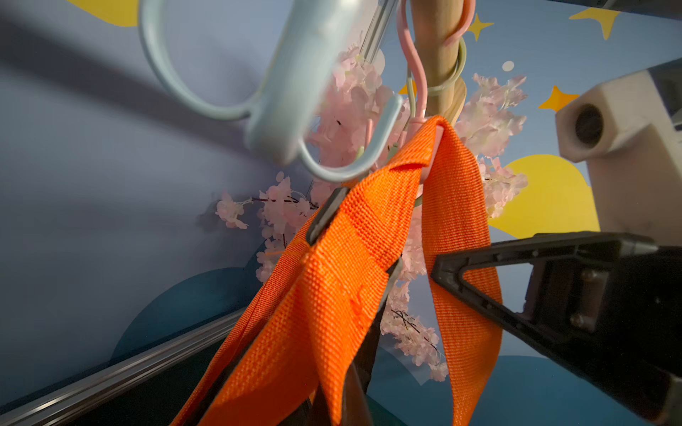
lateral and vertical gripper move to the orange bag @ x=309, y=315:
Left 1cm; up 3cm.
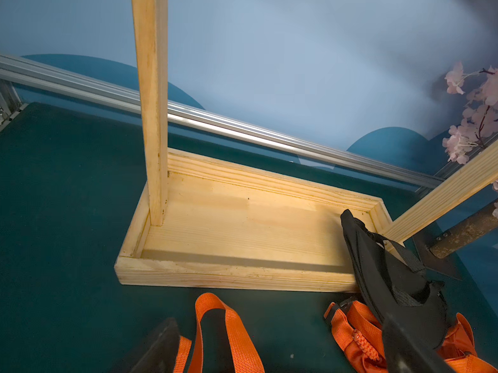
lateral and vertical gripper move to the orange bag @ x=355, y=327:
Right 13cm; down 26cm.
